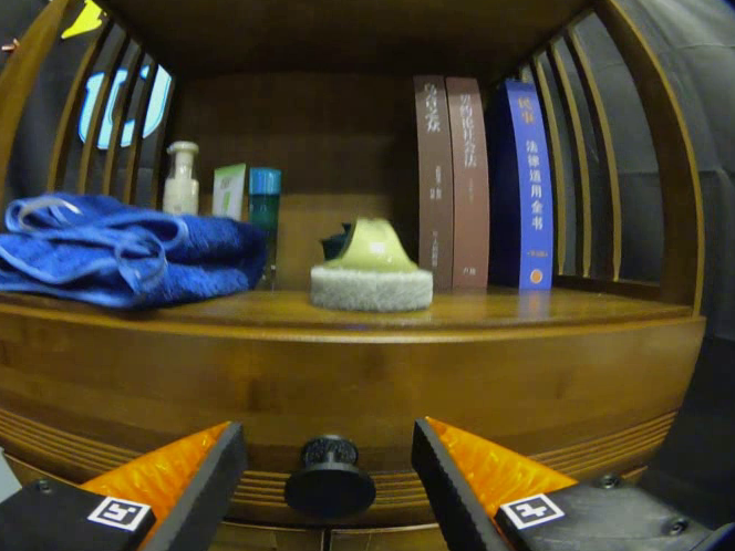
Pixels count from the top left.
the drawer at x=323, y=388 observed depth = 15.1 centimeters.
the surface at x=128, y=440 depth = 14.2 centimeters.
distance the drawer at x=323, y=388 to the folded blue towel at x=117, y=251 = 12.1 centimeters.
